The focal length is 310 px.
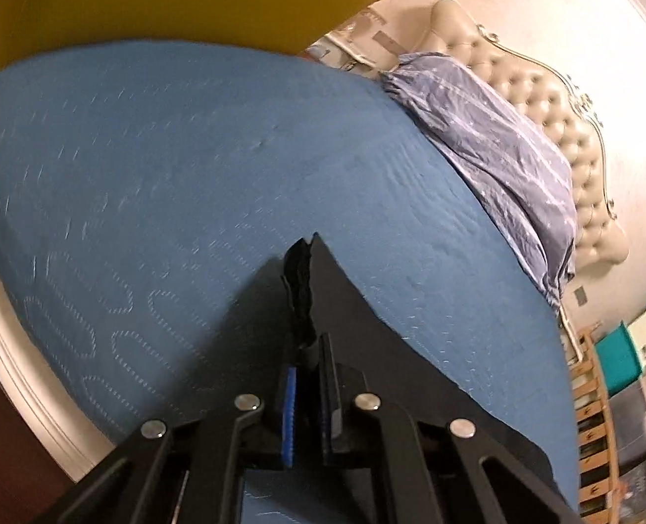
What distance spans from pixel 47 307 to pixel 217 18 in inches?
20.53

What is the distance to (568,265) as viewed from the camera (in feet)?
4.421

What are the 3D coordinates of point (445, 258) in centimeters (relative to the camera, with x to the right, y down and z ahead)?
(21.6, -0.6, 51.1)

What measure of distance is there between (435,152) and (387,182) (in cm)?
72.8

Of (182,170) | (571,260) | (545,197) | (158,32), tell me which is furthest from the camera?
(571,260)

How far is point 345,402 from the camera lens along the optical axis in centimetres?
8.0

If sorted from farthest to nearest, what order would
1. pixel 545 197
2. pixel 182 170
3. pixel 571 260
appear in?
pixel 571 260 → pixel 545 197 → pixel 182 170

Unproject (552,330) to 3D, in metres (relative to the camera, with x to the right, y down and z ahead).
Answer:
(1.037, 0.298, 1.071)

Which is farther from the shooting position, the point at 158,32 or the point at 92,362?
the point at 158,32

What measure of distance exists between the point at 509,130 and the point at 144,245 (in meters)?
1.455

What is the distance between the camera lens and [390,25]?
1528mm

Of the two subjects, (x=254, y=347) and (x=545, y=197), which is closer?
(x=254, y=347)

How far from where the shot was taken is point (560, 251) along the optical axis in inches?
44.86

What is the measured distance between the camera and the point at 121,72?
0.246 metres

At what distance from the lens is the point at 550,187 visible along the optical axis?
1.084 m

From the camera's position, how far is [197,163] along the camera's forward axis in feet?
0.830

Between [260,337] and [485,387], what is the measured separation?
357 millimetres

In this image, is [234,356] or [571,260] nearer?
[234,356]

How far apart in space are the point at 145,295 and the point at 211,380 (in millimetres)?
66

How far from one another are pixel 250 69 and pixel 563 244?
4.714ft

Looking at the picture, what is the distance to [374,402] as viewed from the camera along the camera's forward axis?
0.076 meters

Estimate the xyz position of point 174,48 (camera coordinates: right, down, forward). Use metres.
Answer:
(-0.220, -0.329, 0.343)

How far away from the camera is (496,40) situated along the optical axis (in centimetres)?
126.2
